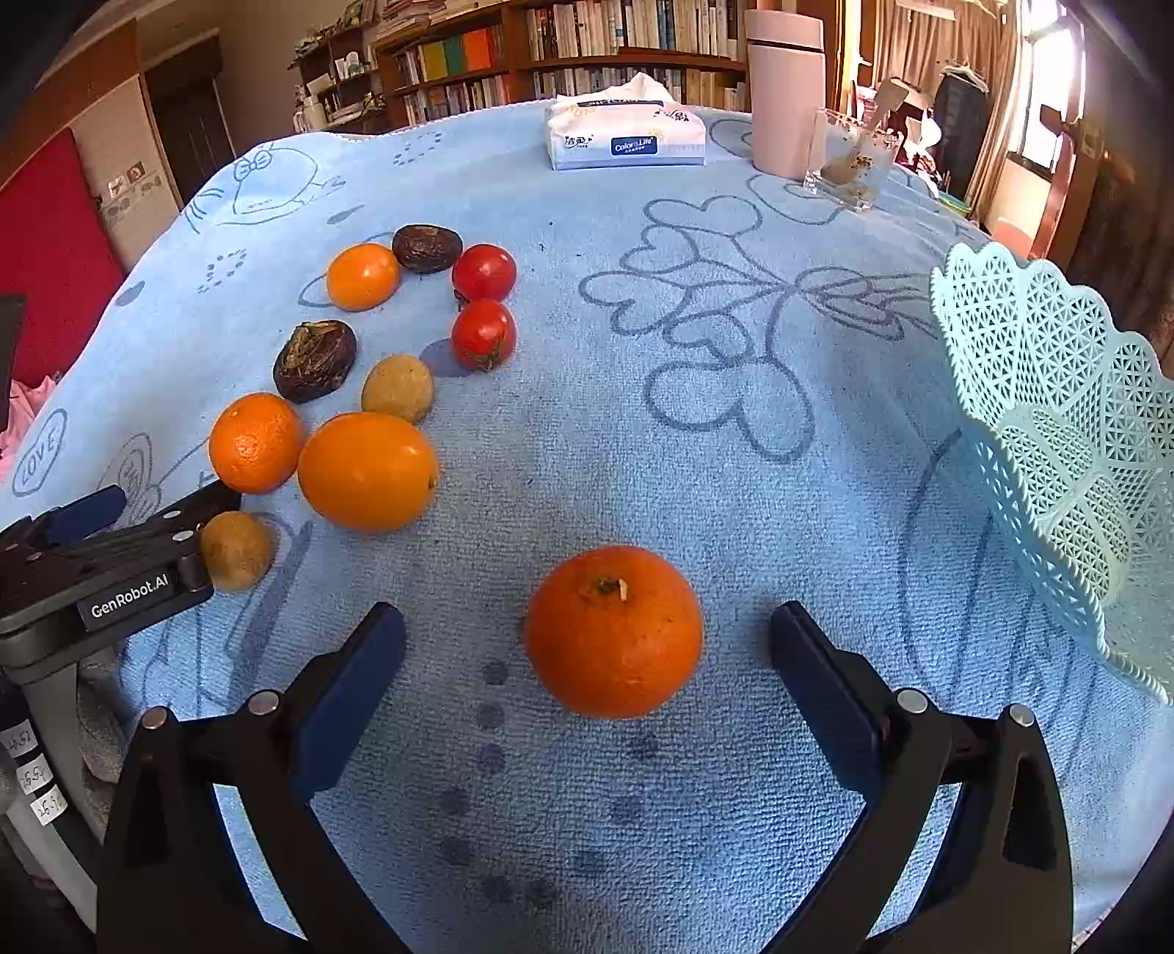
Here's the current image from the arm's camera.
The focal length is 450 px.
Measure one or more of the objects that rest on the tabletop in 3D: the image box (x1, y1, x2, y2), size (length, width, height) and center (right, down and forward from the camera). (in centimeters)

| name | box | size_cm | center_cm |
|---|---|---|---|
| yellow-orange oval fruit | [297, 412, 440, 533] | [4.1, 2.8, 3.0] | [-6.1, 0.2, 12.1] |

